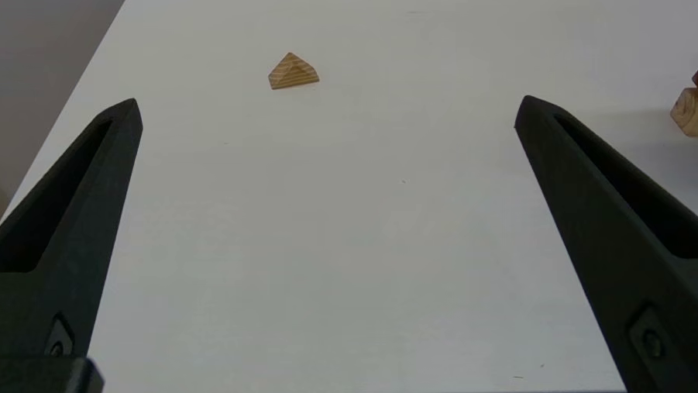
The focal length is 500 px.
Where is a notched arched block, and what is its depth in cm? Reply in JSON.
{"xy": [696, 119], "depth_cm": 40.1}
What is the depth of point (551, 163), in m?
0.108
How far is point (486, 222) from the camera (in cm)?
36.1
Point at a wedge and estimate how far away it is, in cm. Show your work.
Pixel: (293, 72)
Endpoints: (269, 74), (311, 65)
Span in the image = sqrt((311 - 269)^2 + (74 - 65)^2) = 43 px
Actual span ≈ 4.3 cm
Distance from the camera = focal length * actual span / span in the image = 500 * 4.3 / 43 = 50.0 cm
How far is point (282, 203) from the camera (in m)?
0.384
